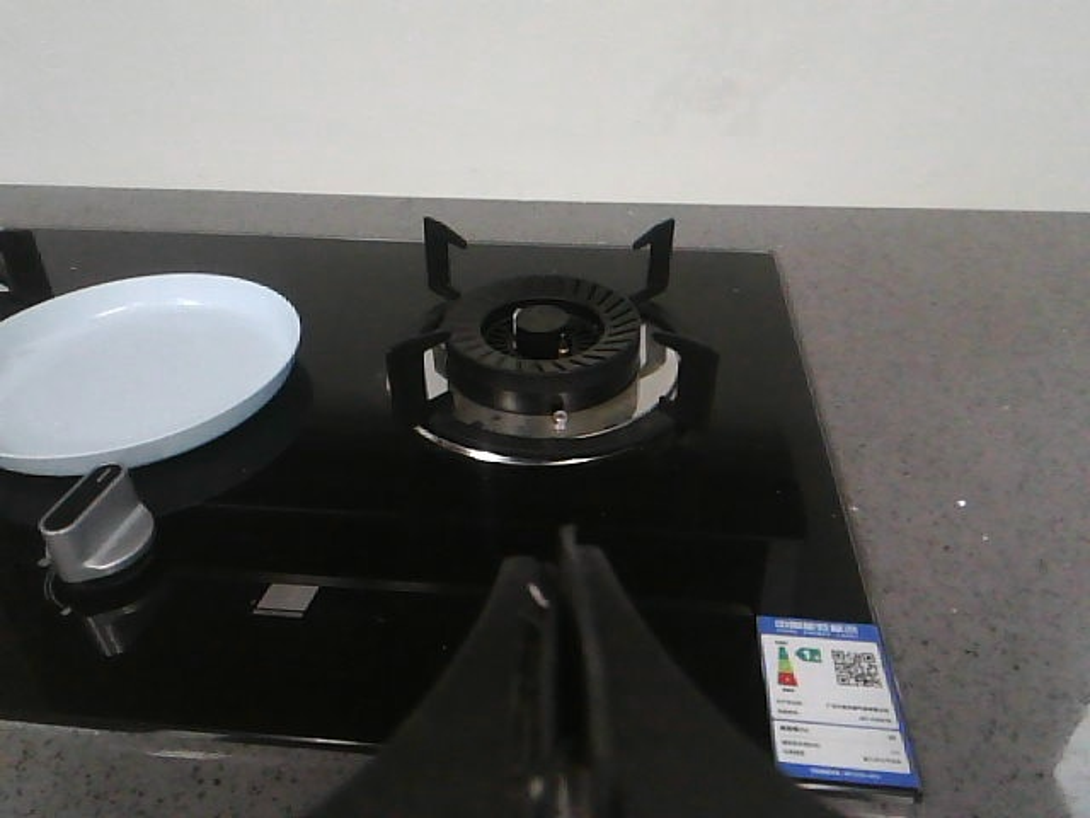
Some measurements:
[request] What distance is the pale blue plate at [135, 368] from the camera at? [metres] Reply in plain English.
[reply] From where the picture was taken, the pale blue plate at [135, 368] is about 0.483 metres away.
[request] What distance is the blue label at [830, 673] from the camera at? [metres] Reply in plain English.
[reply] From where the picture was taken, the blue label at [830, 673] is about 0.311 metres away.
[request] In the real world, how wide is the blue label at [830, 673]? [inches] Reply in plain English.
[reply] The blue label at [830, 673] is roughly 1.9 inches across.
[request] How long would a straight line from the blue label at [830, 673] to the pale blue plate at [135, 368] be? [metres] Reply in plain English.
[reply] Straight-line distance, the blue label at [830, 673] to the pale blue plate at [135, 368]: 0.397 metres.
